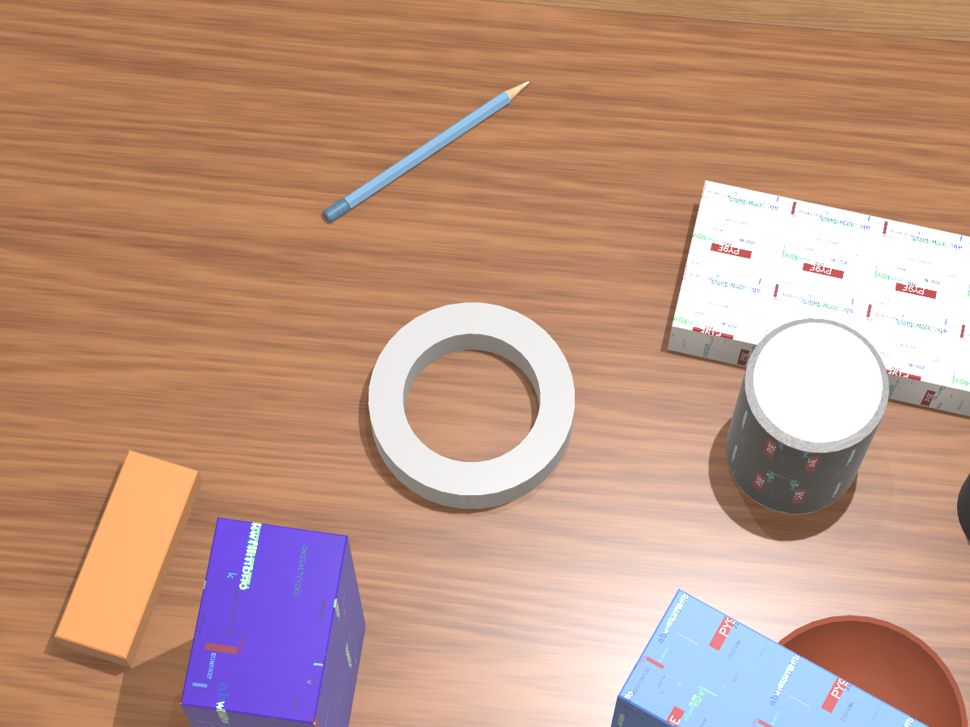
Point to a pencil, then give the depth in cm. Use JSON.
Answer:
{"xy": [420, 153], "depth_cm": 132.6}

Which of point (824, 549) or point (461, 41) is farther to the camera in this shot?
point (461, 41)

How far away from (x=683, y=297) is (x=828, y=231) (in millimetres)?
92

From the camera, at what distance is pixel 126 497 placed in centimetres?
123.4

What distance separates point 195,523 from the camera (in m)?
1.251

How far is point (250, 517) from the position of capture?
4.108 ft

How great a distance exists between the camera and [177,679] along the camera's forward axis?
3.997ft

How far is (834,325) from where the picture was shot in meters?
1.174

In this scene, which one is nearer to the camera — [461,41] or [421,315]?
[421,315]

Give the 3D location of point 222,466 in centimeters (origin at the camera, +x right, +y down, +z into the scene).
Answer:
(-14.6, 5.7, 126.3)

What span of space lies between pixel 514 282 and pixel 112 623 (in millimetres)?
299

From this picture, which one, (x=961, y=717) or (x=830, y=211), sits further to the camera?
(x=830, y=211)

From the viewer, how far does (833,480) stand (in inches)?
47.31

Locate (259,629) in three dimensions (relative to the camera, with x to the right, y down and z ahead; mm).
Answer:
(-105, 124, 1058)

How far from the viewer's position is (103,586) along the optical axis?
1.216 m

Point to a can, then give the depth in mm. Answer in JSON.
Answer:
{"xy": [806, 415], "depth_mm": 1156}

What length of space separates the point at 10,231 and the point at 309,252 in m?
0.174

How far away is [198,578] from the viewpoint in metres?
1.239

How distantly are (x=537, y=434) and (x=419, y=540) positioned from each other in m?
0.087
